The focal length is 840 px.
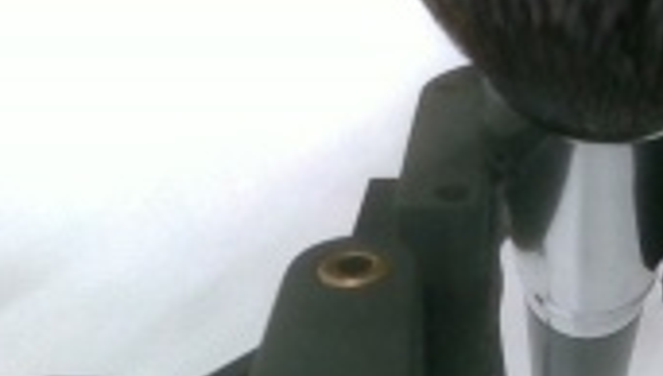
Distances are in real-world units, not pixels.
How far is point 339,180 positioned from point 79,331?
0.11 metres

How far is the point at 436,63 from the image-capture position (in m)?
0.42

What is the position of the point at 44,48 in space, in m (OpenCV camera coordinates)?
(-0.121, -0.062, 0.389)

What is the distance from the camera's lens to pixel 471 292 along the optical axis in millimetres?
77

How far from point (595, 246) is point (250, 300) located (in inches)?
8.64

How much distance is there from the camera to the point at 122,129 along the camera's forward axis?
0.35m

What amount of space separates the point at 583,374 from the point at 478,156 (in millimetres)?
52

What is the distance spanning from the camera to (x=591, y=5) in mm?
59

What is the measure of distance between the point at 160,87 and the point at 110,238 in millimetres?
90

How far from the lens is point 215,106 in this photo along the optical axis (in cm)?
37.4

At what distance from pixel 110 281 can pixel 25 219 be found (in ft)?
0.13

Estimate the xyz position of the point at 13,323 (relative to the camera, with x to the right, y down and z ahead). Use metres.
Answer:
(-0.093, 0.039, 0.283)

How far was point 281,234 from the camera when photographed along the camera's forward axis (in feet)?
1.06

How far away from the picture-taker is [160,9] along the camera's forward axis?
1.396 feet

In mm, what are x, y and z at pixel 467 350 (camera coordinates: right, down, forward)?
(13, 15, 79)

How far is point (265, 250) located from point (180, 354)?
0.169 ft

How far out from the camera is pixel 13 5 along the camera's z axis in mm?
409

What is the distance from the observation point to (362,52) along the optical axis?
422 millimetres
